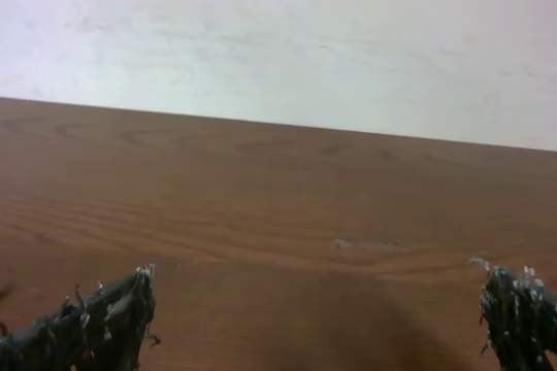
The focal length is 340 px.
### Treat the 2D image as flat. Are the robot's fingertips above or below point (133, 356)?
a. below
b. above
b.

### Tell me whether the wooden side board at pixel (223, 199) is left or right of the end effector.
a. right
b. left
b.

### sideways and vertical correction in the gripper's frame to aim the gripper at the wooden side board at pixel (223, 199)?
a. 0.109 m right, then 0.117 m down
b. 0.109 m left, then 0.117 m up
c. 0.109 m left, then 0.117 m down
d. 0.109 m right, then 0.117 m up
c.

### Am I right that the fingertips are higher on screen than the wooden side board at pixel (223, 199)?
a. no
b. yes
a.

